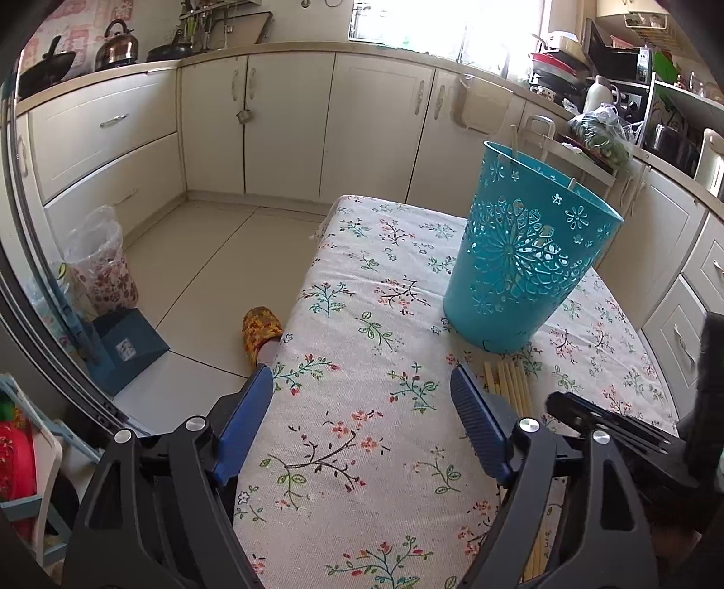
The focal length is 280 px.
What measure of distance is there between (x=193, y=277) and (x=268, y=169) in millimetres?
573

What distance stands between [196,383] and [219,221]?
0.794m

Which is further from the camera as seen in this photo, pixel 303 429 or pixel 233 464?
pixel 303 429

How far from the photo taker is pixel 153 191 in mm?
944

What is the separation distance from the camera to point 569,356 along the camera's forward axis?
0.239 metres

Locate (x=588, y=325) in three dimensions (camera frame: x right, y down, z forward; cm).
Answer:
(30.9, 4.1, 28.2)

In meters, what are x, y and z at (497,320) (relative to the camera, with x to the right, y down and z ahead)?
(0.112, 0.021, 0.208)

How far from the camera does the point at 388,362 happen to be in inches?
8.22

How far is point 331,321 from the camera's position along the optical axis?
229 mm

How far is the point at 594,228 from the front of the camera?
0.420ft

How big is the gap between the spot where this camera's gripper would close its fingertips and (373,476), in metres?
0.075

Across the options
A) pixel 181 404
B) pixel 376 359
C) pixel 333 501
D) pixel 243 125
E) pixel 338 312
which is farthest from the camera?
pixel 243 125

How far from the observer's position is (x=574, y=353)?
243mm

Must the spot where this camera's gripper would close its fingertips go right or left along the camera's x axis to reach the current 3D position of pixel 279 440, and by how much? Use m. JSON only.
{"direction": "left", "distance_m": 0.048}

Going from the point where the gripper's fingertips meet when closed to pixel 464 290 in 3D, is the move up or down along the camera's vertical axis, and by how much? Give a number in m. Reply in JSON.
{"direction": "up", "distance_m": 0.039}

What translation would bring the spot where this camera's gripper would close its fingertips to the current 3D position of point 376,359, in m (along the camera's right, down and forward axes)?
(0.013, 0.015, 0.079)

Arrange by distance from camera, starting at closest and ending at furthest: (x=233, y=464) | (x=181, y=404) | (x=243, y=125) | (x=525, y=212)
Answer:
(x=233, y=464) < (x=525, y=212) < (x=181, y=404) < (x=243, y=125)

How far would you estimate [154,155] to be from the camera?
0.856 metres

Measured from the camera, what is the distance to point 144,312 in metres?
0.695

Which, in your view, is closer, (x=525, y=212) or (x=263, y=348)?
(x=525, y=212)

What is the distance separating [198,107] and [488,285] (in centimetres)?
135.0

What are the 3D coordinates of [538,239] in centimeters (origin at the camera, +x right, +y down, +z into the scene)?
(11.6, -3.6, 15.2)

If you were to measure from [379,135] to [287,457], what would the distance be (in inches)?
42.35

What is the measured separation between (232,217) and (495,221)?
48.14 inches

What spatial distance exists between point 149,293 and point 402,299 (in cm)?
90.2

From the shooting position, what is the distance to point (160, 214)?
1051mm

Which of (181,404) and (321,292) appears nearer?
(321,292)
